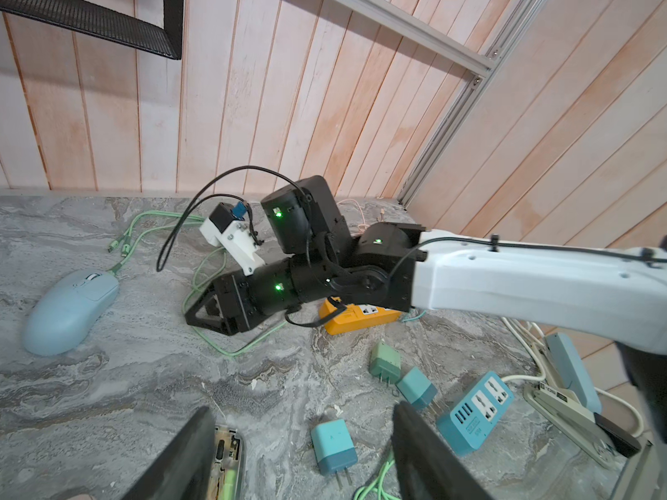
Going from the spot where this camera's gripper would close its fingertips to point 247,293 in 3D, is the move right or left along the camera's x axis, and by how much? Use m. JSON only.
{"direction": "left", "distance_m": 0.083}

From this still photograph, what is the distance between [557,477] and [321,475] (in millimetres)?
378

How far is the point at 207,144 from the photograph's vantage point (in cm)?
52.8

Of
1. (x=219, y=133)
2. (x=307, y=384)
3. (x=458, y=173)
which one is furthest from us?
(x=458, y=173)

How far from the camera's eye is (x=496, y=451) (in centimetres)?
43.3

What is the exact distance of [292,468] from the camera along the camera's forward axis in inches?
11.94

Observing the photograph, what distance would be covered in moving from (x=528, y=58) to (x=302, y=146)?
1.797ft

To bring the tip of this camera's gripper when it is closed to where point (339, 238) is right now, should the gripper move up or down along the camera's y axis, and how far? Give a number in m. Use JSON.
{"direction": "up", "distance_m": 0.062}

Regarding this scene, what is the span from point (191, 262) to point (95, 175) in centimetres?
23.5

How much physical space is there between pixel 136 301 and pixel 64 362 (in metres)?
0.095

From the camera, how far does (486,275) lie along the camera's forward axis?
231mm

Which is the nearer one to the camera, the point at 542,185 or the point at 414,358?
the point at 414,358

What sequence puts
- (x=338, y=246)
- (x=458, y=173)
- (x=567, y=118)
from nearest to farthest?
1. (x=338, y=246)
2. (x=567, y=118)
3. (x=458, y=173)

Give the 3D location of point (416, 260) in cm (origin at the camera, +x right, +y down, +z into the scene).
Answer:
(6.7, 0.9, 24.3)

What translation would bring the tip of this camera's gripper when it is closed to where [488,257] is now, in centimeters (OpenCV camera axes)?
(13.0, -4.7, 14.0)

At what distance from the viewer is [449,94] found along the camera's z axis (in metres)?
0.777

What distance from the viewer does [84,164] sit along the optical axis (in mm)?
430

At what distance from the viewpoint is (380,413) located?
0.393 meters

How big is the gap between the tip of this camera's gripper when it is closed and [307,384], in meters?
0.306

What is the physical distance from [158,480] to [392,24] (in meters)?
0.651

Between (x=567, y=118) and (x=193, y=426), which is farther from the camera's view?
(x=567, y=118)

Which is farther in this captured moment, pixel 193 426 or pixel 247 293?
pixel 247 293

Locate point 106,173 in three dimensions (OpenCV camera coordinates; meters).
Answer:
(-0.402, -0.126, 0.459)

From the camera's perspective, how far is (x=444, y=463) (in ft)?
0.219

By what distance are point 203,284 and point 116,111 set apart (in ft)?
0.964

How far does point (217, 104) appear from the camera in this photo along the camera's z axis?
1.616 feet

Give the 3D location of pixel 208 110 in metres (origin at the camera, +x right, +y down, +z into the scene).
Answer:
(-0.229, -0.236, 0.490)
